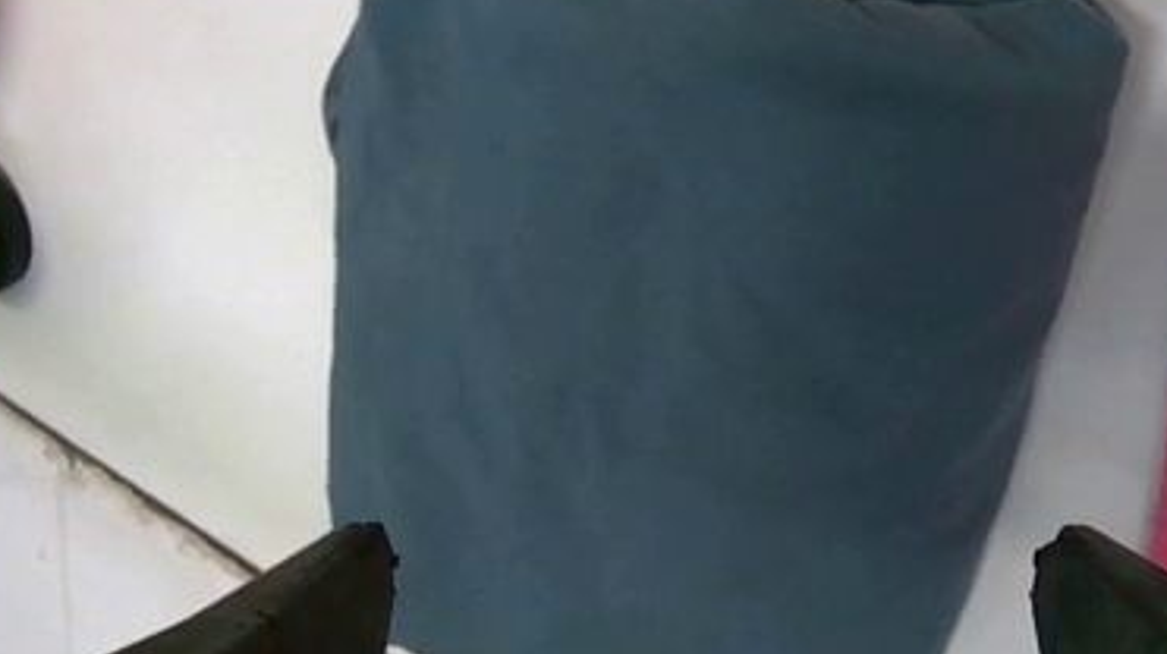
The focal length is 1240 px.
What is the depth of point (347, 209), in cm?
26.9
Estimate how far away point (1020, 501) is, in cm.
27.4
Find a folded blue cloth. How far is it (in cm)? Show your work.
Position in the image: (712, 265)
Edge pixels: (337, 174), (1024, 422)
Apparent size = √((1024 - 337)² + (422 - 174)²) = 730 px
Physical size ≈ 15.4 cm
Distance from the camera = focal length × physical size / apparent size = 1240 × 15.4 / 730 = 26.2 cm
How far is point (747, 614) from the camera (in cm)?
28.5
